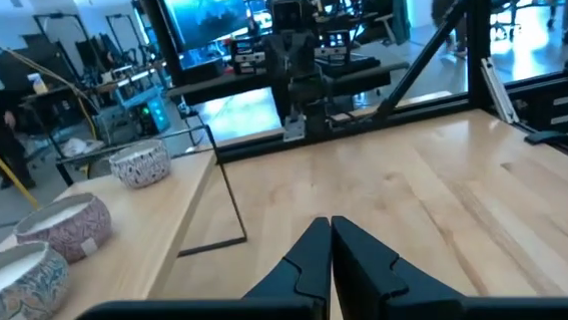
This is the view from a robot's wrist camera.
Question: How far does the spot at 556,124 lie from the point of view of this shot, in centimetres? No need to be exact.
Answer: The depth is 72 centimetres.

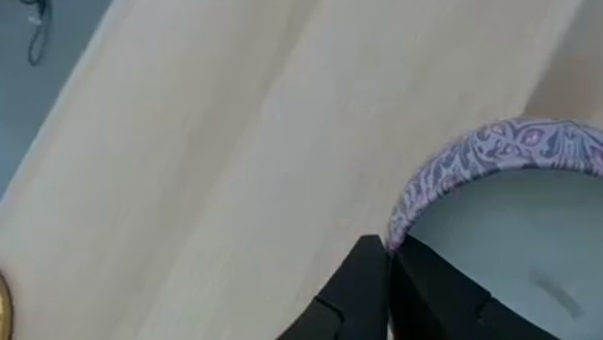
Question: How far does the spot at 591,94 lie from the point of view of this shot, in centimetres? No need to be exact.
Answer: The depth is 28 centimetres.

